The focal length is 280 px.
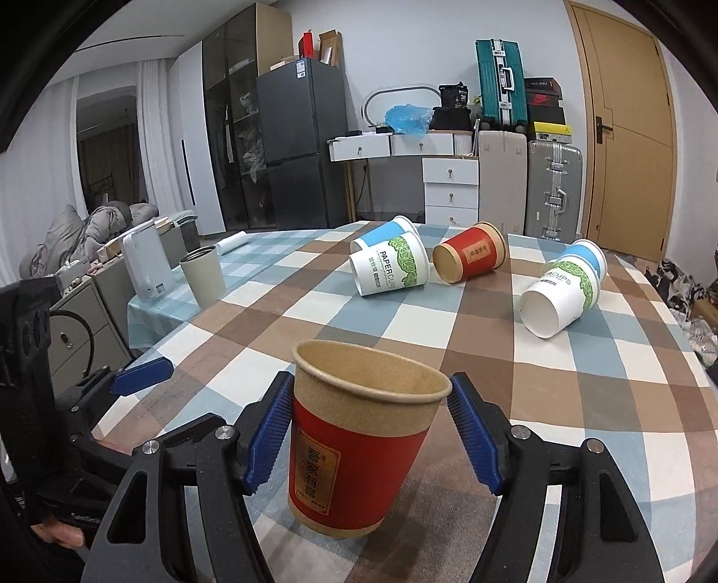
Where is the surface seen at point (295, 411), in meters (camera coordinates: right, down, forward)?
(-0.029, 0.039, 0.097)

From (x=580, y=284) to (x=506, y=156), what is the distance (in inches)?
59.29

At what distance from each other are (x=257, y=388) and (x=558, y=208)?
176.1 cm

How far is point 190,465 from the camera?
0.061 metres

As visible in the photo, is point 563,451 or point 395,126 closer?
point 563,451

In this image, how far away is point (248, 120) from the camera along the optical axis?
230.9cm

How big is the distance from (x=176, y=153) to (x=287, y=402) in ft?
14.707

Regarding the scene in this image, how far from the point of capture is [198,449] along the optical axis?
2.42 inches

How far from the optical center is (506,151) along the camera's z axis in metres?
1.290

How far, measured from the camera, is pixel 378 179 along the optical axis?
7.593 feet

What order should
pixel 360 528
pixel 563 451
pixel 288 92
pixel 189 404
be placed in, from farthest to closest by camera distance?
pixel 288 92 > pixel 189 404 > pixel 360 528 > pixel 563 451

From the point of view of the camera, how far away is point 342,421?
84 mm

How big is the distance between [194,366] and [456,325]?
30.3cm

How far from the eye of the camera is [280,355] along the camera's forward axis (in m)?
0.277

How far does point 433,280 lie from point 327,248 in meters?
0.257

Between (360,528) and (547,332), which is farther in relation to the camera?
(547,332)

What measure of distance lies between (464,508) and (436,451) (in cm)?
4.8

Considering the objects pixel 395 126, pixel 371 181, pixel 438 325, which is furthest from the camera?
pixel 371 181

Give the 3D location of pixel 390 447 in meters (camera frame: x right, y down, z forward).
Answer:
(0.007, 0.049, 0.088)

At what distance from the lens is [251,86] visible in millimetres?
2049

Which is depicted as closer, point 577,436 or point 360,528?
point 360,528

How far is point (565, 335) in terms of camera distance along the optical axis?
0.257 meters

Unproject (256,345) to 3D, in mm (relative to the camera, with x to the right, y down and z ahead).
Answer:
(-131, 41, 295)
